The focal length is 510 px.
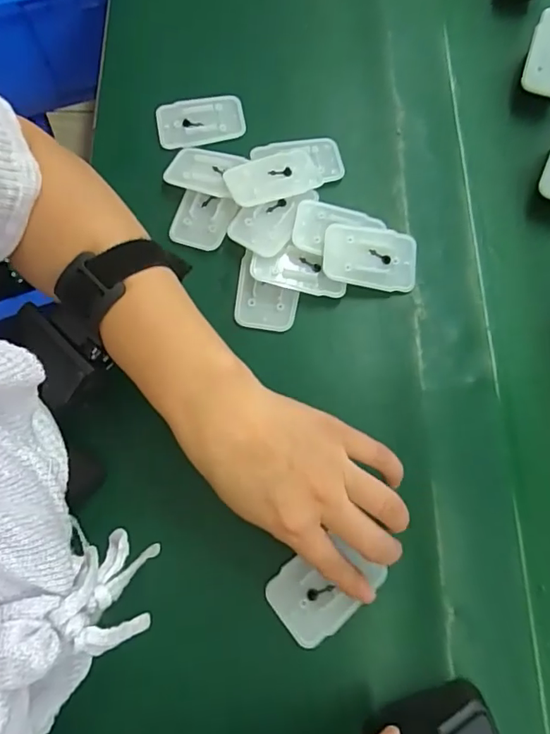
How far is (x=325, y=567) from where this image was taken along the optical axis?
0.935 feet

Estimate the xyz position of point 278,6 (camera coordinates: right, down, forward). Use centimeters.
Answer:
(0.4, -35.5, 47.9)

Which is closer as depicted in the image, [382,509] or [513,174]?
[382,509]

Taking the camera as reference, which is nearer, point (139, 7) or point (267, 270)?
point (267, 270)

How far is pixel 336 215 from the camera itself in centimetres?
36.2

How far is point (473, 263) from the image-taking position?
1.180 ft

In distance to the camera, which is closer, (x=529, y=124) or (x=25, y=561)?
(x=25, y=561)

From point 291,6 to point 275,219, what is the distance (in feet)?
0.886

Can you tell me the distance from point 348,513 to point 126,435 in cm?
16.2

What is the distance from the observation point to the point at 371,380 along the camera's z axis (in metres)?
0.351

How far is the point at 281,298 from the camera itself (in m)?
0.358

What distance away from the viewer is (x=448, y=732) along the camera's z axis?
27.5 centimetres

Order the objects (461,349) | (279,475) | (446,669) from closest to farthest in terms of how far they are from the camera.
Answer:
(279,475), (446,669), (461,349)

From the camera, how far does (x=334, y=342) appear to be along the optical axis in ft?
1.167

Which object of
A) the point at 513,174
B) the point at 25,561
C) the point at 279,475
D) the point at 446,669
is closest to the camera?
the point at 25,561

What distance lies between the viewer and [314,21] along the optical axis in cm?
48.1

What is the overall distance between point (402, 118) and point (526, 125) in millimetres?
101

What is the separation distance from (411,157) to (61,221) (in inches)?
10.19

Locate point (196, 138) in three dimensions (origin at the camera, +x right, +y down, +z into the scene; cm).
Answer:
(-6.3, -18.4, 39.7)

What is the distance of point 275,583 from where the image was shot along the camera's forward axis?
0.321 meters

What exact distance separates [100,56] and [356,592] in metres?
0.546

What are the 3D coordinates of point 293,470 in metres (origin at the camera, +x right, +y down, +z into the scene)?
(0.010, 0.054, 0.270)

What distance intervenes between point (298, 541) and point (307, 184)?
244 mm
